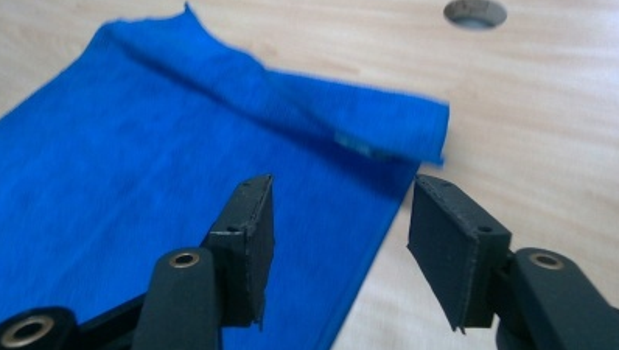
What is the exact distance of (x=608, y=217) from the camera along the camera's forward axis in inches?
6.66

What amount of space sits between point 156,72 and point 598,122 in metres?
0.31

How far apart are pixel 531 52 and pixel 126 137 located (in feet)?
0.98

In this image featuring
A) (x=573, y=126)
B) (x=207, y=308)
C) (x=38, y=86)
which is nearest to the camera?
(x=207, y=308)

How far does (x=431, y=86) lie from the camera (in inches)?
9.30

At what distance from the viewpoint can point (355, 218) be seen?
18.3cm

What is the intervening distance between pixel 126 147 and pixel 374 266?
7.12 inches

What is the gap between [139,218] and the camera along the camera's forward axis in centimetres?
19.7

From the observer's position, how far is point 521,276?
61 millimetres

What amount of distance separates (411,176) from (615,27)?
0.21 metres

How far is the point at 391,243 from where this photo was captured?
0.17 meters

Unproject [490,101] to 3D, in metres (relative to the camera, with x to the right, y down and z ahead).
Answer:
(0.120, -0.048, 0.222)

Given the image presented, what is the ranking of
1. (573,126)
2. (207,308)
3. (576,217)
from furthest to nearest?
(573,126)
(576,217)
(207,308)

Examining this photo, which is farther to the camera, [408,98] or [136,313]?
[408,98]

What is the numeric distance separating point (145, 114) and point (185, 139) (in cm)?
4.6

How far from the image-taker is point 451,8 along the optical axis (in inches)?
11.40

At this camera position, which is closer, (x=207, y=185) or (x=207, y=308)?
(x=207, y=308)

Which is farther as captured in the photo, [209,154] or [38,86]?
[38,86]

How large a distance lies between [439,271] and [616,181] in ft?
0.55

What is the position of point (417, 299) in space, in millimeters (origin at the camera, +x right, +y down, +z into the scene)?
(51, 58, 157)

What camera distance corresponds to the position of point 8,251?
0.639ft

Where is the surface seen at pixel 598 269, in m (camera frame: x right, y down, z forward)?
(0.135, 0.045, 0.155)

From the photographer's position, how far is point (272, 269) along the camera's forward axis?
17.1 cm
